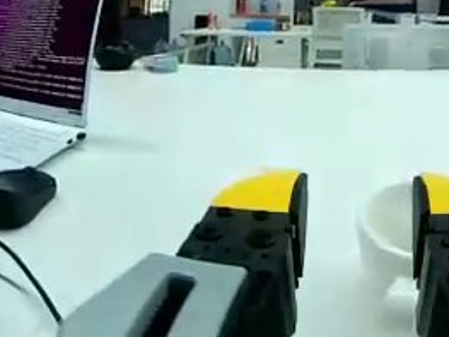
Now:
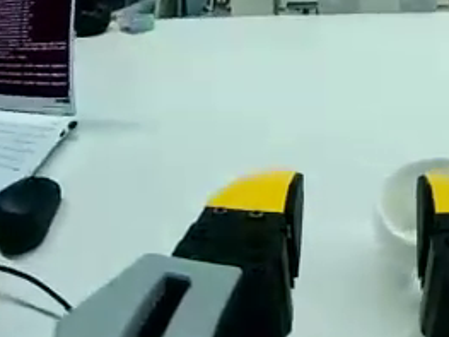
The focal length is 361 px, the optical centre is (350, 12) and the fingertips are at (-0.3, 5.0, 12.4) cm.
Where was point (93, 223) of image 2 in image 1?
[88, 220]
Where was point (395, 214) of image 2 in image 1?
[385, 229]
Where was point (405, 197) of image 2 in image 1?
[398, 213]
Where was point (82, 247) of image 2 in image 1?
[73, 240]
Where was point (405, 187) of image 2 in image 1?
[398, 202]
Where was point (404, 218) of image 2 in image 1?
[400, 236]
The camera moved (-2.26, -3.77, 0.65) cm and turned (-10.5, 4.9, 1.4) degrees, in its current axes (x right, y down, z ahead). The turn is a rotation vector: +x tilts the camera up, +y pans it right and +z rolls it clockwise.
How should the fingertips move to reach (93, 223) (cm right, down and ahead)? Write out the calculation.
In image 1: (88, 220)
Lens distortion: noticeable, but triangulation still works here
Without the rotation = (88, 220) rotated by (10.5, -4.9, -1.4) degrees = (68, 156)
Shift in y = 156 - 223 = -67 px
Pixels from centre = 156 - 12 = 144 px
Depth = (focal length · move down - pixels from centre · move ahead) / shift = (361 · (-3.77) - 144 · 0.65) / (-67) = (-1360.97 - 93.6) / (-67) = -1454.57 / (-67) = 21.7 cm
Right of the camera ≈ -22.8 cm
Down from the camera ≈ 18.6 cm
From the fingertips = (right, down, depth) - fingertips = (-22.8, 18.6, 21.7) - (-0.3, 5.0, 12.4) = (-22.5, 13.6, 9.3) cm
Between the fingers? no
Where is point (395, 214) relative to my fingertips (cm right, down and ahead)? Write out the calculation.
In image 1: (385, 229)
Lens distortion: noticeable, but triangulation still works here
Without the rotation = (385, 229) rotated by (10.5, -4.9, -1.4) degrees = (356, 146)
Shift in y = 146 - 214 = -68 px
Pixels from centre = 146 - 12 = 134 px
Depth = (focal length · move down - pixels from centre · move ahead) / shift = (361 · (-3.77) - 134 · 0.65) / (-68) = (-1360.97 - 87.1) / (-68) = -1448.07 / (-68) = 21.3 cm
Right of the camera ≈ 3.0 cm
Down from the camera ≈ 13.4 cm
From the fingertips = (right, down, depth) - fingertips = (3.0, 13.4, 21.3) - (-0.3, 5.0, 12.4) = (3.3, 8.4, 8.9) cm
Between the fingers? no
